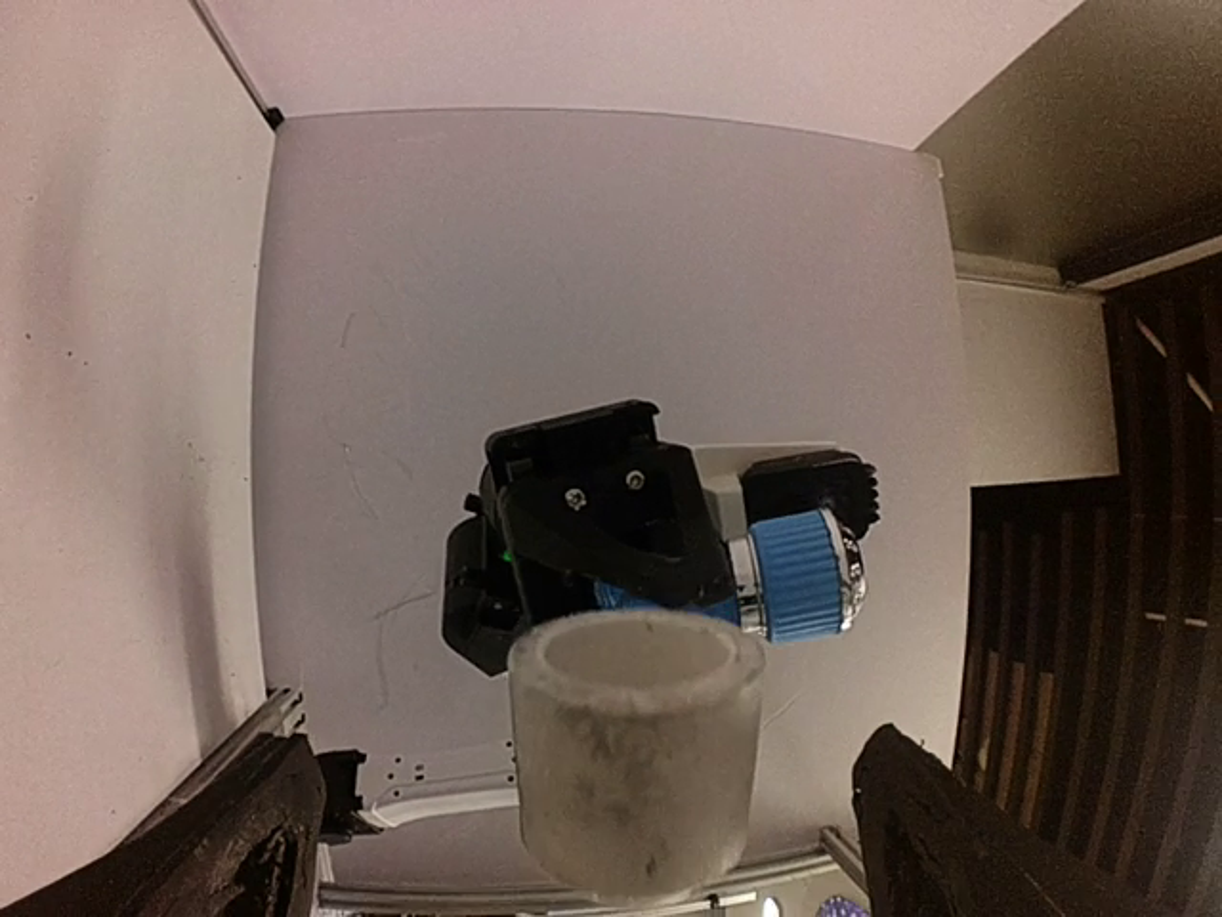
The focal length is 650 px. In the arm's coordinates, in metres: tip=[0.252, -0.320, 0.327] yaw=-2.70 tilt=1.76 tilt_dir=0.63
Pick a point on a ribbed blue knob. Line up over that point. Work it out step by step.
Ribbed blue knob: at (795, 553)
Spot straight below the gripper: left of the image
Error right in the image: about -0.071 m, after correcting for the viewing angle (in raw pixels, the point is right of the landing spot)
Error up in the image: about -0.001 m
Image right, in the arm's axes = (cos(yaw), sin(yaw)) = (cos(-2.70), sin(-2.70)) = (-0.904, -0.427)
Image up, in the arm's axes = (-sin(yaw), cos(yaw)) = (0.427, -0.904)
Move = error right * image right + error up * image up = -0.071 * (-0.904, -0.427) + (-0.001) * (0.427, -0.904) = (0.064, 0.031) m
Target = tip + move = (0.252, -0.320) + (0.064, 0.031) = (0.316, -0.289) m
Distance to move = sqrt(0.064^2 + 0.031^2) = 0.071 m
Lined up before the move (within 0.02 m)? 0.071 >= 0.02, so no
